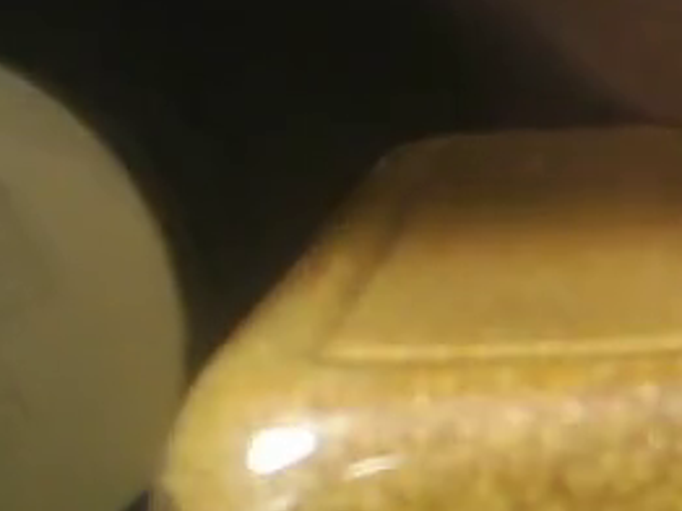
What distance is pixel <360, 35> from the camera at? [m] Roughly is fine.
0.23 m
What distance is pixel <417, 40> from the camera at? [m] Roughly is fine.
0.23 m
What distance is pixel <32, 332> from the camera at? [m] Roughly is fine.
0.18 m
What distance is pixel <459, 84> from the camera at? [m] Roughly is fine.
0.23 m
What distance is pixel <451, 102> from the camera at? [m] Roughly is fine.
0.23 m
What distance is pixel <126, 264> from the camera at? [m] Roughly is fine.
0.18 m
